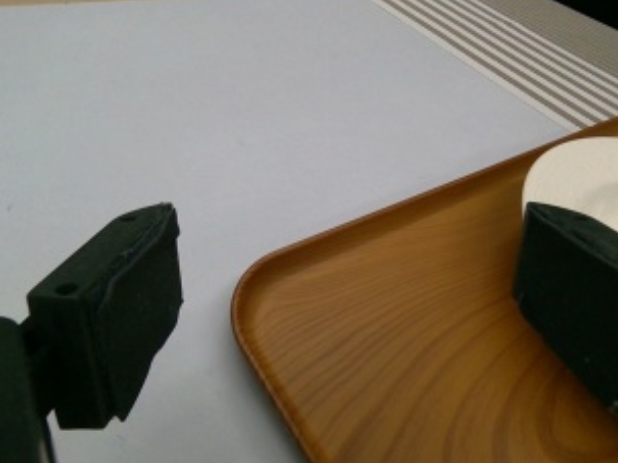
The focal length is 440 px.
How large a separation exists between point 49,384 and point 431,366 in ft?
0.477

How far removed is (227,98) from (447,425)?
0.794ft

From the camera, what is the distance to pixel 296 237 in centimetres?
22.5

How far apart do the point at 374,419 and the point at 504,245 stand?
4.97 inches

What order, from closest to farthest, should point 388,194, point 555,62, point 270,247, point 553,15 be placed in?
point 270,247 → point 388,194 → point 555,62 → point 553,15

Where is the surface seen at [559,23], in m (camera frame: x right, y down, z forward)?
(0.308, -0.255, 0.530)

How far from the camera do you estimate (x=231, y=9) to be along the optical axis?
1.359 feet

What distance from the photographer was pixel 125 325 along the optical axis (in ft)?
0.249

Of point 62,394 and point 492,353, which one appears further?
point 492,353

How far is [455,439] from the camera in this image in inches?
6.28

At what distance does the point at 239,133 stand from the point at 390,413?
0.189 m

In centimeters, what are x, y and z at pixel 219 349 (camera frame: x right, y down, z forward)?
(-3.5, 4.7, 17.5)

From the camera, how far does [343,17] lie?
0.436m

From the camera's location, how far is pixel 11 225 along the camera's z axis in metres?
0.206

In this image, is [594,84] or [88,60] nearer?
[88,60]

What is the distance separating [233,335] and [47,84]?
22.4 cm

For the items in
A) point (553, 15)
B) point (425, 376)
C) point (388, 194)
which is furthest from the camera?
point (553, 15)

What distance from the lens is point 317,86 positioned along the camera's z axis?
1.095 feet

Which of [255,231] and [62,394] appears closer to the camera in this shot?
[62,394]

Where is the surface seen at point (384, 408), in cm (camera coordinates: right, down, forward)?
(2.8, 6.6, 16.4)

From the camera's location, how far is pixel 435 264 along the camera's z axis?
21.9 cm

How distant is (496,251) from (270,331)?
0.423 feet

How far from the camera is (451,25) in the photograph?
1.524 ft
